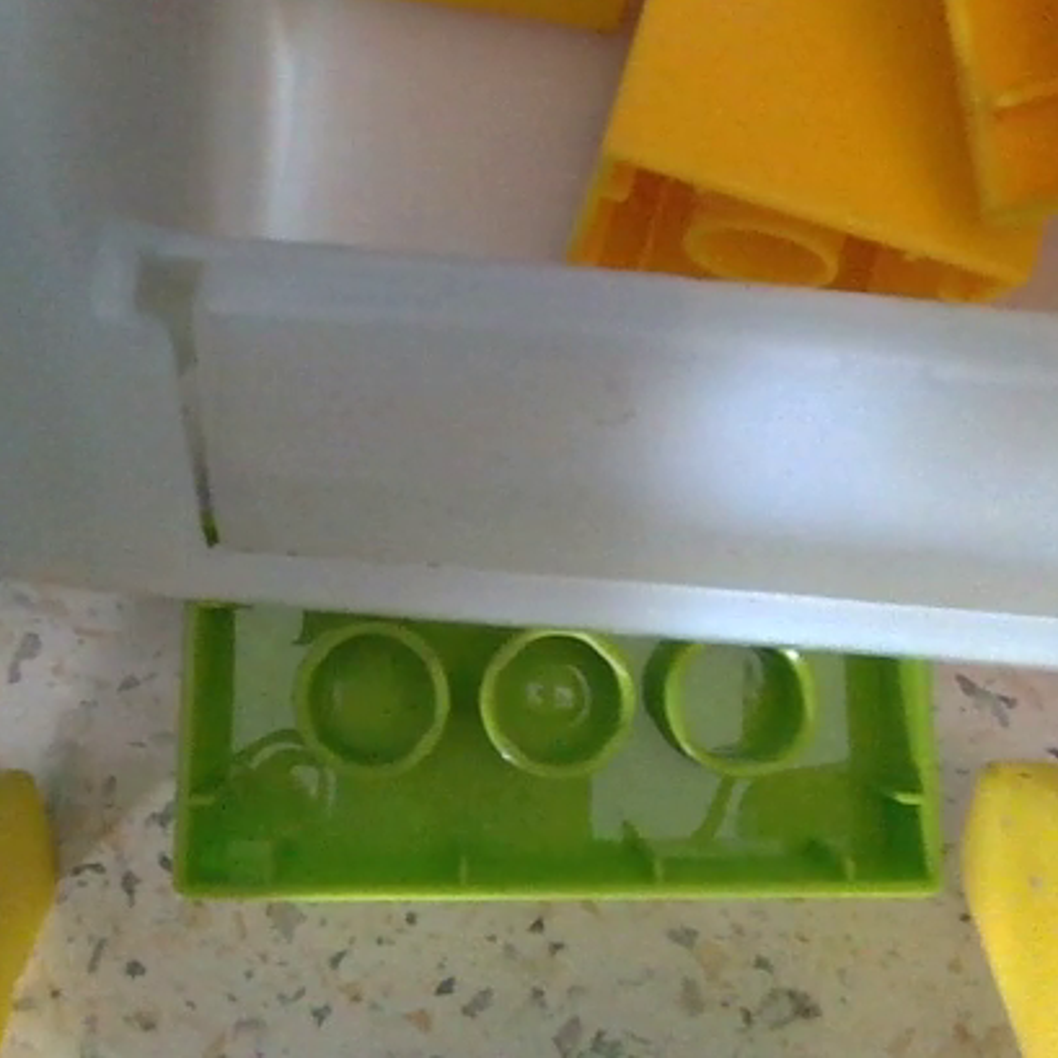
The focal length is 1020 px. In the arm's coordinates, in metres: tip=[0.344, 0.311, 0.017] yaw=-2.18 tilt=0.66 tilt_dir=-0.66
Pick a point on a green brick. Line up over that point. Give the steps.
Green brick: pixel (549, 761)
Where the gripper would land: (502, 823)
Offset right in the picture ≈ 0.004 m
Offset up in the picture ≈ 0.006 m
Picture right, in the arm's axes = (cos(yaw), sin(yaw)) = (cos(-2.18), sin(-2.18)) = (-0.572, -0.820)
Picture up, in the arm's axes = (-sin(yaw), cos(yaw)) = (0.820, -0.572)
Move = offset right × picture right + offset up × picture up = 0.004 × (-0.572, -0.820) + 0.006 × (0.820, -0.572) = (0.003, -0.007) m
Target = tip + move = (0.344, 0.311) + (0.003, -0.007) = (0.347, 0.304) m
Distance to move = √(0.003² + (-0.007)²) = 0.008 m
Lined up to begin with (within 0.02 m)? 0.008 < 0.02, so yes
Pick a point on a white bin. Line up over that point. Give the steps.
White bin: pixel (691, 438)
Where the gripper would land: (502, 823)
Offset right in the picture ≈ 0.011 m
Offset up in the picture ≈ 0.028 m
Picture right, in the arm's axes = (cos(yaw), sin(yaw)) = (cos(-2.18), sin(-2.18)) = (-0.572, -0.820)
Picture up, in the arm's axes = (-sin(yaw), cos(yaw)) = (0.820, -0.572)
Move = offset right × picture right + offset up × picture up = 0.011 × (-0.572, -0.820) + 0.028 × (0.820, -0.572) = (0.017, -0.025) m
Target = tip + move = (0.344, 0.311) + (0.017, -0.025) = (0.361, 0.286) m
Distance to move = √(0.017² + (-0.025)²) = 0.030 m
Lined up to begin with (within 0.02 m)? 0.030 ≥ 0.02, so no
